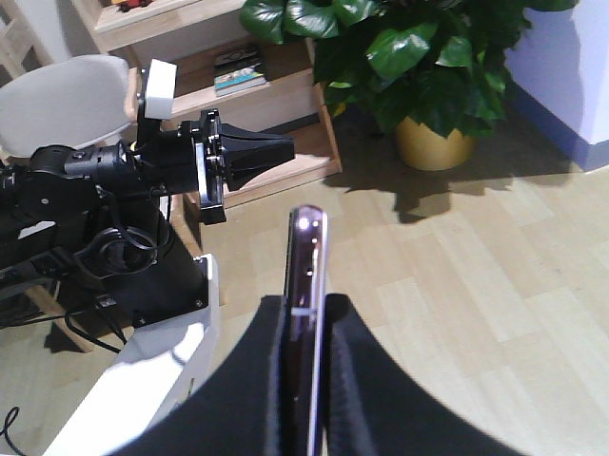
Is the spot at pixel column 490, row 183 more in the foreground than the spot at pixel column 257, row 156? True or false?
False
Taking depth into account, what's the distance between the spot at pixel column 413, row 348 and the spot at pixel column 490, row 183?
Roughly 27.5 in.
Is the spot at pixel column 578, row 419 nearer the camera than the spot at pixel column 350, row 423, or is it the reverse?
Pretty sure it's the spot at pixel column 350, row 423.
